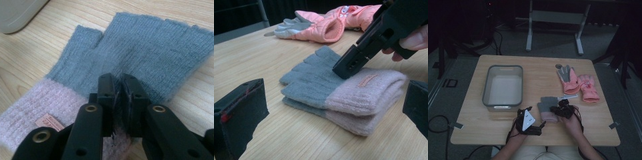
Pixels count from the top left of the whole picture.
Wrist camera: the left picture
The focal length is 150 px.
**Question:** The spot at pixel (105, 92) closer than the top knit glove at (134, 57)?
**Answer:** Yep

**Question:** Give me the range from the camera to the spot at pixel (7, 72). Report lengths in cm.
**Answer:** 16.5 centimeters

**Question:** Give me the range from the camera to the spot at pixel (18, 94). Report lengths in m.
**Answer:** 0.150 meters

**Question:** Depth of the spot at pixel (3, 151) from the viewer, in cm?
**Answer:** 12.9 centimeters

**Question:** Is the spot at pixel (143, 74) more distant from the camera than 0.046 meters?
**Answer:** Yep

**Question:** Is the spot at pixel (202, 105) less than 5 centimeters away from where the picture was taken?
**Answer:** Nope

